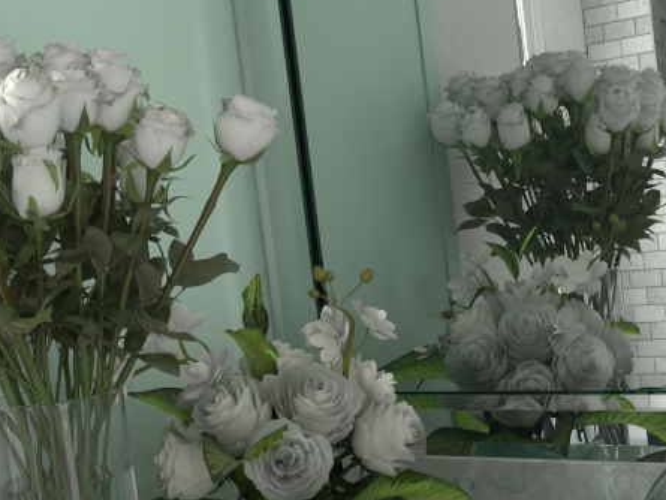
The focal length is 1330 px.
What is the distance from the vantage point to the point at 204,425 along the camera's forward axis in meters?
1.36

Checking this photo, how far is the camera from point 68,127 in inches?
45.7

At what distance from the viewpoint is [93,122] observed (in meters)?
1.17

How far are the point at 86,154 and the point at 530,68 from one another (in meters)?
0.51

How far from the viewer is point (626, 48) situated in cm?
140

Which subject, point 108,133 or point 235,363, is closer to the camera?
point 108,133

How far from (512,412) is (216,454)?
15.7 inches

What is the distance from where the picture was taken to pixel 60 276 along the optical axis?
3.84ft

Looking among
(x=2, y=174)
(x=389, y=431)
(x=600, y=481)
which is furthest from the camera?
(x=600, y=481)

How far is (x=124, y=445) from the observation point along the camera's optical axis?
4.10 ft

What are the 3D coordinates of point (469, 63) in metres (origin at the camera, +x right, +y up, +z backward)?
(0.16, 0.21, -1.53)

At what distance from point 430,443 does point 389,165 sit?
34 cm

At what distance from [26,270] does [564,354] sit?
2.06ft

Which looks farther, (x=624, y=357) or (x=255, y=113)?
(x=624, y=357)

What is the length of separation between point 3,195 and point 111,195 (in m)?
0.16

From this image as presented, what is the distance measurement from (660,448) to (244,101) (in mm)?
583

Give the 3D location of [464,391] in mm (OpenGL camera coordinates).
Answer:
(158, -170, -1581)

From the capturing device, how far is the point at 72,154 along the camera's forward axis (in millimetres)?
1177

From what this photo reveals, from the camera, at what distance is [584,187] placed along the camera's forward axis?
1452mm

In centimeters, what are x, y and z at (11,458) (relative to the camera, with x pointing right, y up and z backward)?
(-29, -19, -121)

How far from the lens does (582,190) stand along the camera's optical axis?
4.76ft

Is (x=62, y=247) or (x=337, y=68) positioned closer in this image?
(x=62, y=247)

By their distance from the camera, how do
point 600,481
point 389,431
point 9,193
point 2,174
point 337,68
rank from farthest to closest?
1. point 337,68
2. point 600,481
3. point 389,431
4. point 2,174
5. point 9,193
